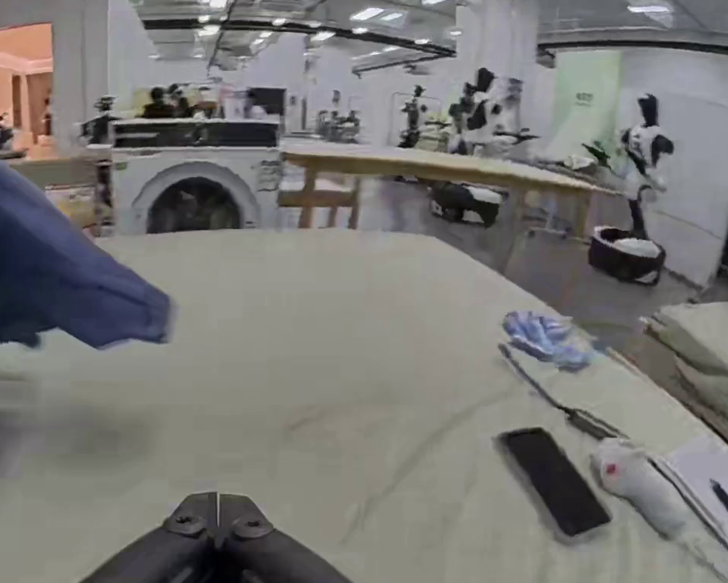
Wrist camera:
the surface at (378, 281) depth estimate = 0.851 metres
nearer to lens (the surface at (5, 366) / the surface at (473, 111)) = the surface at (5, 366)
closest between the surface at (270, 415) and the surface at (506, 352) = the surface at (270, 415)
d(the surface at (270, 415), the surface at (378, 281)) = 0.471 metres
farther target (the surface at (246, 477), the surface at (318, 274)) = the surface at (318, 274)
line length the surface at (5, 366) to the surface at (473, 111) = 4.436 metres
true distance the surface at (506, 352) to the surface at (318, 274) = 0.383 metres
